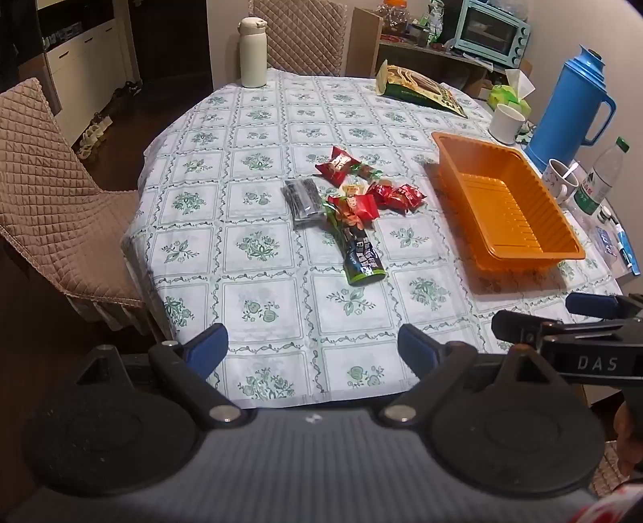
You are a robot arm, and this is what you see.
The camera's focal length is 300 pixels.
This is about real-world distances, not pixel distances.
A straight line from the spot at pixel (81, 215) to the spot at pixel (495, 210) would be 113 centimeters long.
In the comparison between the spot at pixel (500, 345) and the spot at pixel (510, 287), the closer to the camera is the spot at pixel (500, 345).
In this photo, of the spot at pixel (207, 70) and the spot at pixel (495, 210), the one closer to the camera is the spot at pixel (495, 210).
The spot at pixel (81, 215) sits 76 centimeters from the camera.
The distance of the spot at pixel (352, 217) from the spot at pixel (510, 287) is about 25 centimeters.
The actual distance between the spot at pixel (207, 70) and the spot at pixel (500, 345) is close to 317 centimeters.
